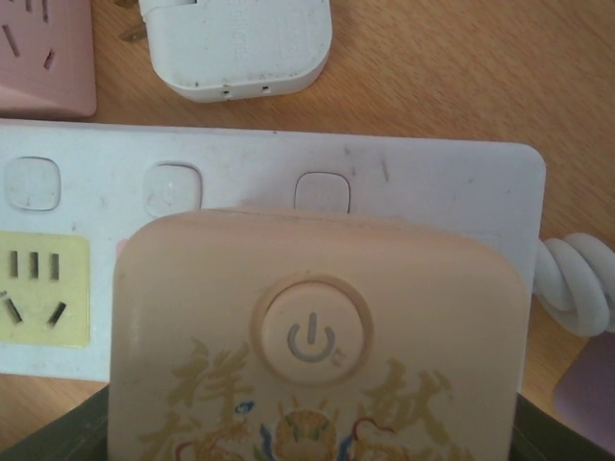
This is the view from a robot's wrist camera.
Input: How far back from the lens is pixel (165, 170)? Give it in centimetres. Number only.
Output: 10.5
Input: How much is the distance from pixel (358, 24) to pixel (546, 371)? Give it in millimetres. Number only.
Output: 139
